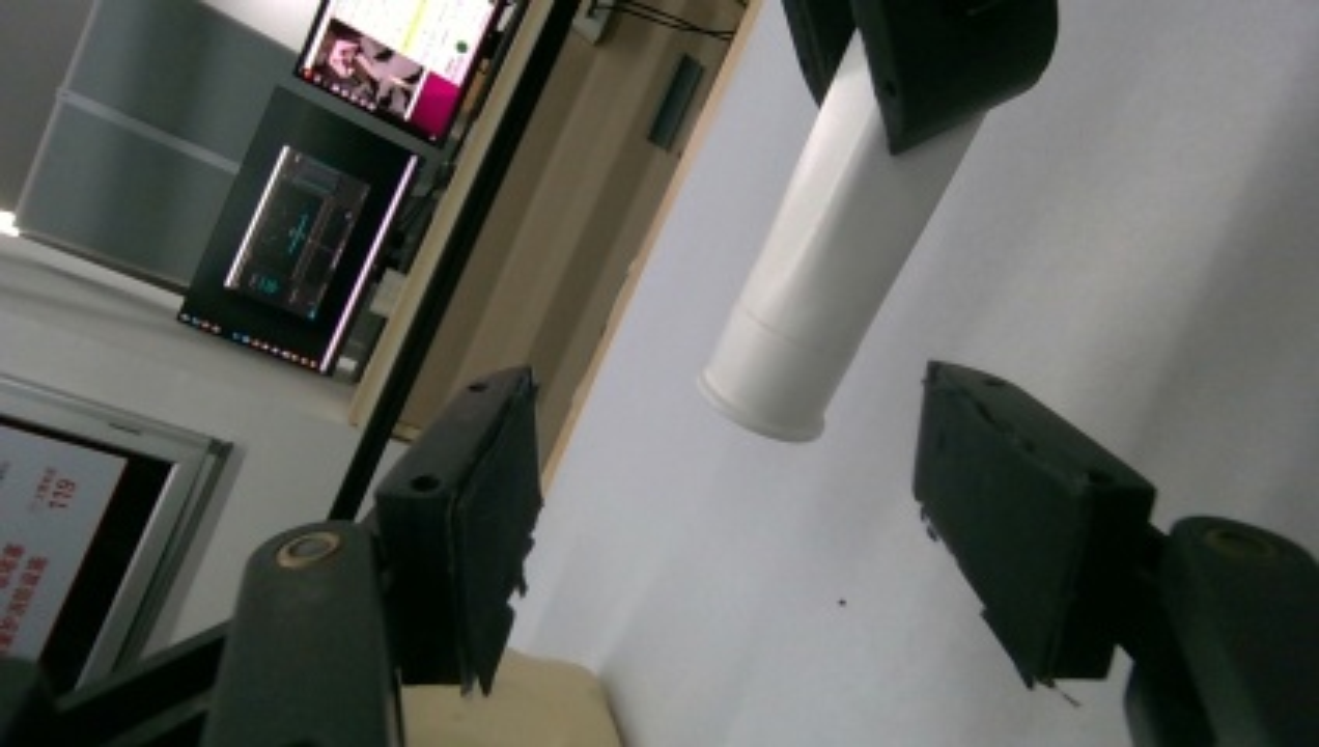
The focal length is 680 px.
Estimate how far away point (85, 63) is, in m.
1.576
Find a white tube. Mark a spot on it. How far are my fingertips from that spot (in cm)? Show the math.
Where the fingertips would meet: at (718, 418), depth ≈ 11.4 cm
White tube: at (863, 194), depth ≈ 10.7 cm
Ahead = object depth - fingertip depth = 10.7 - 11.4 = -0.7 cm
Right of the fingertips ≈ 2.3 cm
Down from the fingertips ≈ -3.6 cm
Straight-line distance = √(ahead² + right² + down²) = √((-0.7)² + 2.3² + (-3.6)²) = 4.3 cm
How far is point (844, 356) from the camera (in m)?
0.120
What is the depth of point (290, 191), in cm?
159.4
